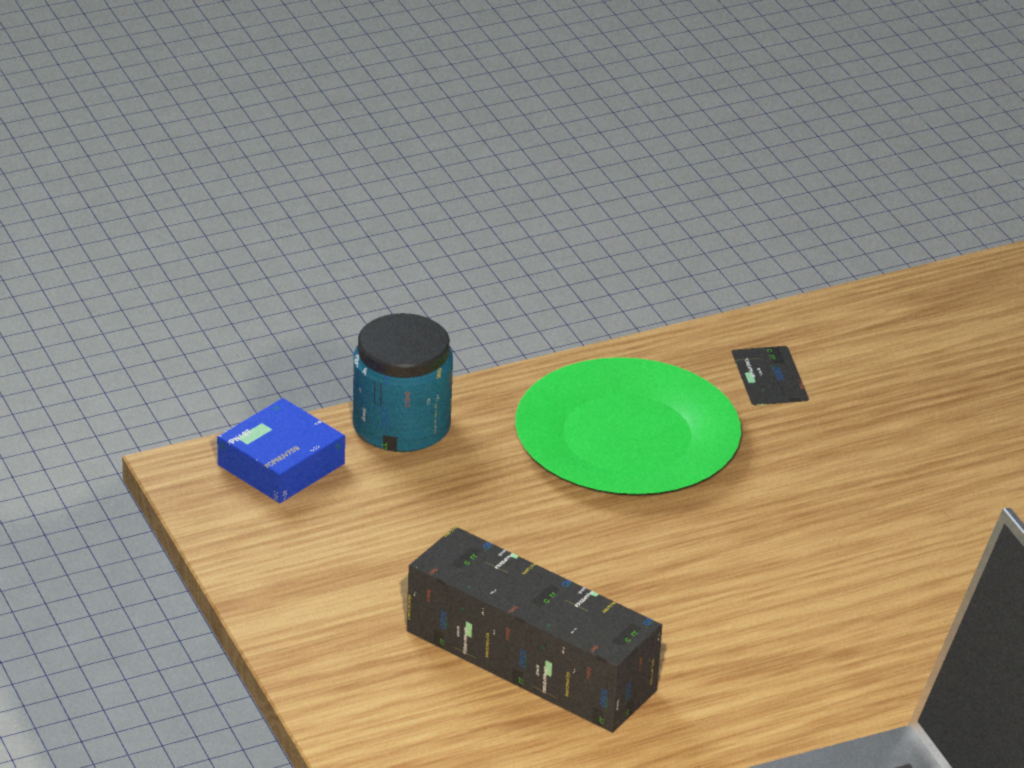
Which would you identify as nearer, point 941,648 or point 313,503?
point 941,648

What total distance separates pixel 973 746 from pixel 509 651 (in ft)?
1.26

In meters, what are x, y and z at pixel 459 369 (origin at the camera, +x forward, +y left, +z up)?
(4.875, 0.070, 0.019)

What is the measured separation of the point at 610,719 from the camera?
2956 mm

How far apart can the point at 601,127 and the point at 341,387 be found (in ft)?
2.46

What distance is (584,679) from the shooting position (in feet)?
9.68

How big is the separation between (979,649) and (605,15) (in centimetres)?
285.9

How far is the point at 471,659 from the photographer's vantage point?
3.02m

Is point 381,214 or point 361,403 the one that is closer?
point 361,403

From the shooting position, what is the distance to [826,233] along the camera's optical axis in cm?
516.9

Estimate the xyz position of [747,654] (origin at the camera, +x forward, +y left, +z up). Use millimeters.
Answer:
(3049, -196, -225)

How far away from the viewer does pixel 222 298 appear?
4.99 m

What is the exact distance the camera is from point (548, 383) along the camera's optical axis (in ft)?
10.90

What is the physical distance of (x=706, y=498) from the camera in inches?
126.62

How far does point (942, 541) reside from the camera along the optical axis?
3.18m

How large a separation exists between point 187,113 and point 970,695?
2679 mm

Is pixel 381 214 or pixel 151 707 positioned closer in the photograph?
pixel 151 707
